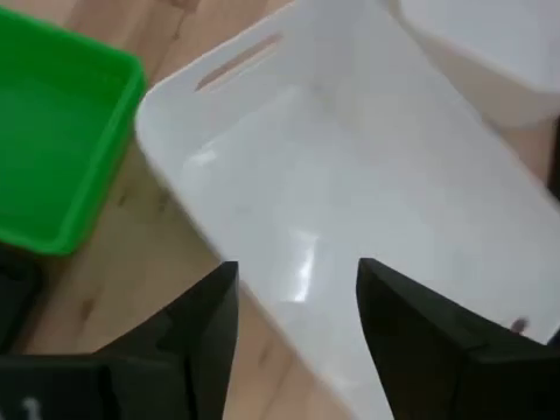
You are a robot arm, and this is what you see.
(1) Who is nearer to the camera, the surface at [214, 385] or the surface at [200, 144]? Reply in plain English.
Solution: The closer one is the surface at [214, 385].
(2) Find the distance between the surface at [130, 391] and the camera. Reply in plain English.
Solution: That's 1.5 inches.
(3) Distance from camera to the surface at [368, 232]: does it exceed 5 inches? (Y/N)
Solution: Y.
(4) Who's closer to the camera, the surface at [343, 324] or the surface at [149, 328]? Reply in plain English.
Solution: It's the surface at [149, 328].
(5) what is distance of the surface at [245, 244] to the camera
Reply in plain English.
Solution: The surface at [245, 244] sits about 10.5 inches away.
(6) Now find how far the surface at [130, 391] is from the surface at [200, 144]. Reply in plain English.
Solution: About 9.6 inches.
